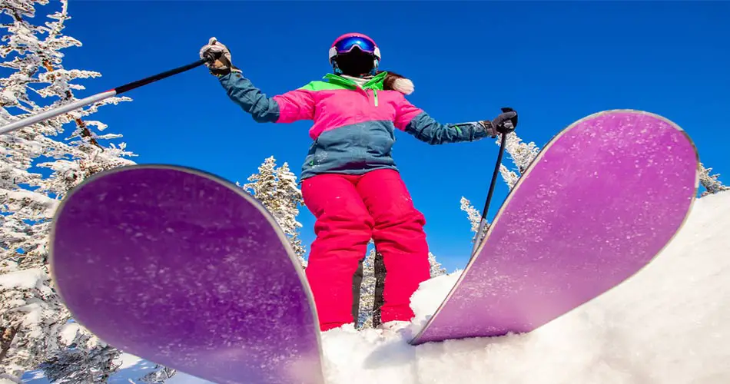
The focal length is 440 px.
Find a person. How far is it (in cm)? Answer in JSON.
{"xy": [356, 171], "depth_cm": 187.4}
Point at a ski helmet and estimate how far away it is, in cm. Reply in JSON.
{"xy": [352, 44], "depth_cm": 220.7}
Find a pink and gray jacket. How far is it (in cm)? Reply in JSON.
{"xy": [348, 120], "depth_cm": 195.8}
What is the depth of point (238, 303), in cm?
100.8
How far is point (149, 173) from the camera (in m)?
0.904
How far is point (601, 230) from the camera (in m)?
1.072
